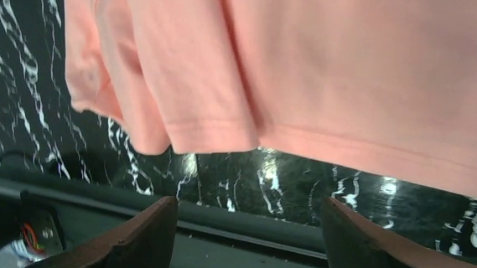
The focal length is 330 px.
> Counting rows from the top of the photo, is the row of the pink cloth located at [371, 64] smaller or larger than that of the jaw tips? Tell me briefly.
The row number is smaller for the pink cloth located at [371, 64].
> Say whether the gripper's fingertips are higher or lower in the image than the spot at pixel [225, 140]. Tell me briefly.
In the image, the gripper's fingertips appear lower than the spot at pixel [225, 140].
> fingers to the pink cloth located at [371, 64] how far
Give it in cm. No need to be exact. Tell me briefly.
The distance separating the pink cloth located at [371, 64] from the fingertips is 13cm.
